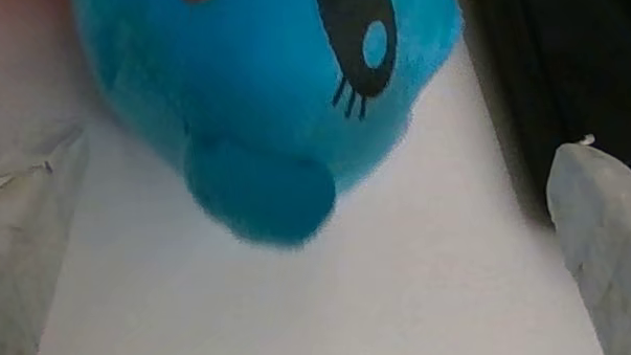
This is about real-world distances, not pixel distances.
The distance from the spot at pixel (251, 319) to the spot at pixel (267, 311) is 0.6 cm.
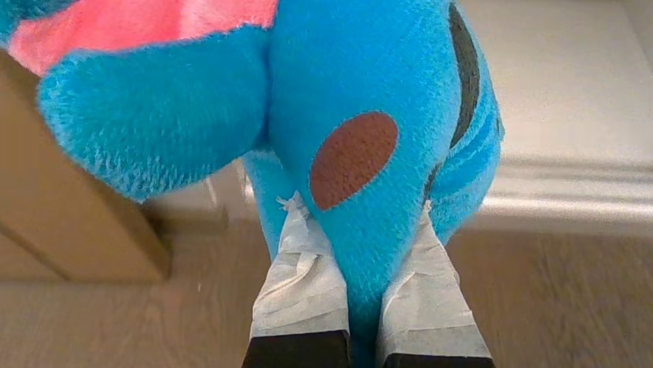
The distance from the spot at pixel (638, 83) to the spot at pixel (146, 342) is 103.9 cm.
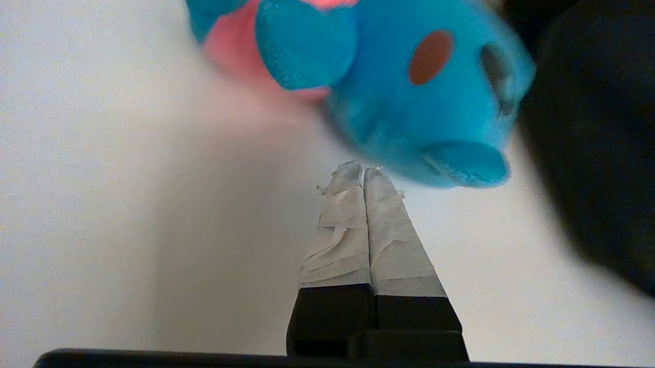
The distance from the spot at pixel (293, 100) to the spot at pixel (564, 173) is 21.0 cm.
